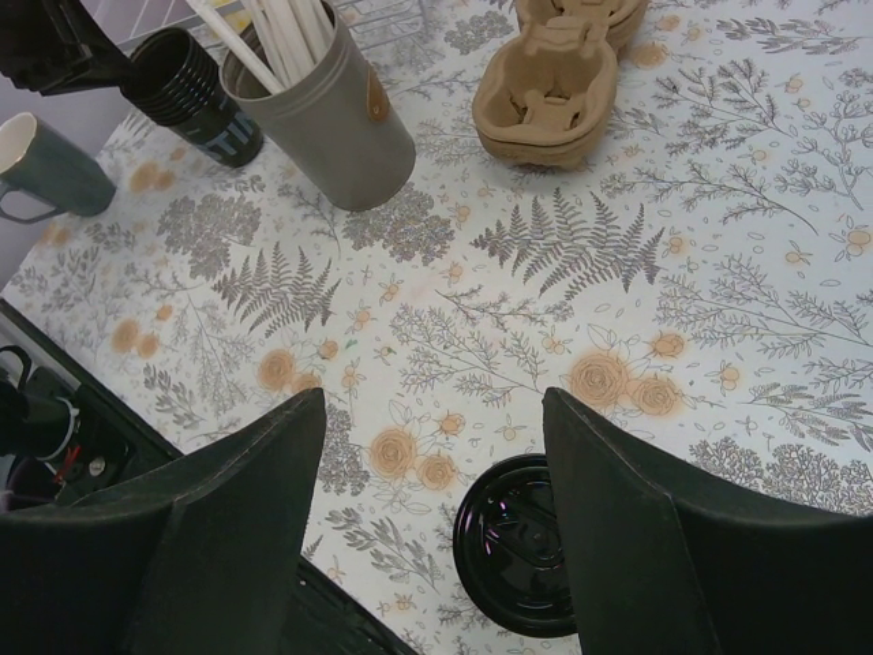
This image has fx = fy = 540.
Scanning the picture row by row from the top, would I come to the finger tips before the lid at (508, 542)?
Yes.
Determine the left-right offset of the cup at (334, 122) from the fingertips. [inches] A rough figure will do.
3 in left.
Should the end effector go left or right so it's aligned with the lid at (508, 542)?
Right.
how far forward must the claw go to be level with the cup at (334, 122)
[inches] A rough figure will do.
~13 in.
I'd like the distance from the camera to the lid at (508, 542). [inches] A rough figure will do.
~11 in.
